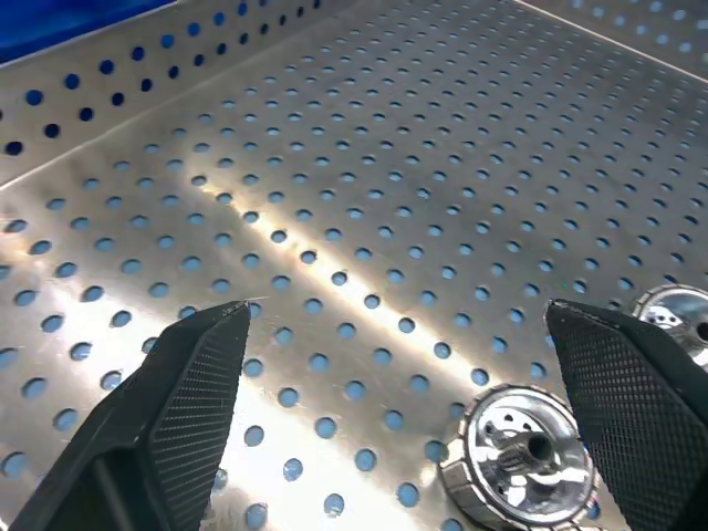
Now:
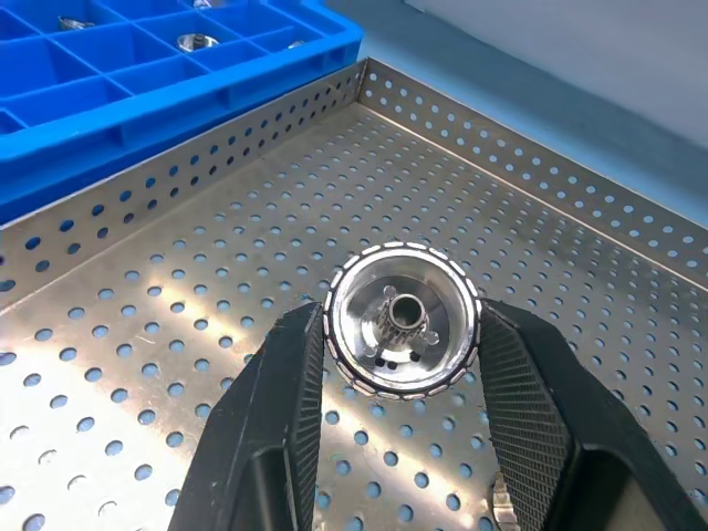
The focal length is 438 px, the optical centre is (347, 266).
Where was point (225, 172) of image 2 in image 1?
[295, 25]
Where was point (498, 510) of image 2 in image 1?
hidden
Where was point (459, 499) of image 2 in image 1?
hidden
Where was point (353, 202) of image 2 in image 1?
[435, 60]
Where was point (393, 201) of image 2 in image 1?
[480, 59]
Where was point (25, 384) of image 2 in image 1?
[106, 205]
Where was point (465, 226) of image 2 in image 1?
[564, 84]
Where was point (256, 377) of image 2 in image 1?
on the gripper
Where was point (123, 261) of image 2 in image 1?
[195, 105]
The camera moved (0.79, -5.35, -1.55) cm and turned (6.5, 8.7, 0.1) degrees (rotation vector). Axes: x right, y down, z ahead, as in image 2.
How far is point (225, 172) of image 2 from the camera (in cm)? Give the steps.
Same point in image 1: (295, 25)
Lens distortion: small
Corrected for the turn = (295, 25) rotated by (-6.5, -8.7, -0.1) degrees = (230, 80)
Shift in y = 80 - 172 = -92 px
Pixels from centre = 80 - 266 = -186 px
Depth = (focal length * move down - pixels from centre * move ahead) / shift = (438 * (-5.35) - (-186) * (-1.55)) / (-92) = (-2343.3 - 288.3) / (-92) = -2631.6 / (-92) = 28.6 cm
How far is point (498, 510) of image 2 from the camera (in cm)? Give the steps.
Same point in image 1: hidden, so can't triangulate
Depth by eye ≈ 18.5 cm
